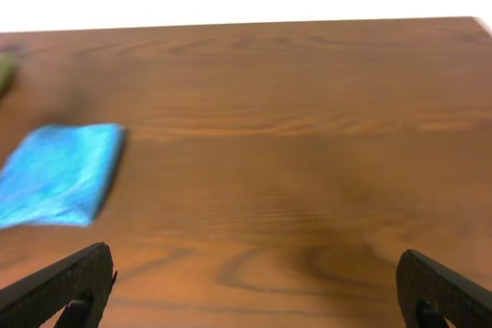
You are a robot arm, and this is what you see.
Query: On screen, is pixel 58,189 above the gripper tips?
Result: yes
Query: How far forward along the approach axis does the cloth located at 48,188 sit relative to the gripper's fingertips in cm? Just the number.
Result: 26.6
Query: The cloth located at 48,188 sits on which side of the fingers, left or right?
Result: left
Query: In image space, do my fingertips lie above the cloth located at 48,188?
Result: no
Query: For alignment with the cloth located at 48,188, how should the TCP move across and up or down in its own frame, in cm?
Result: left by 27.3 and down by 12.1
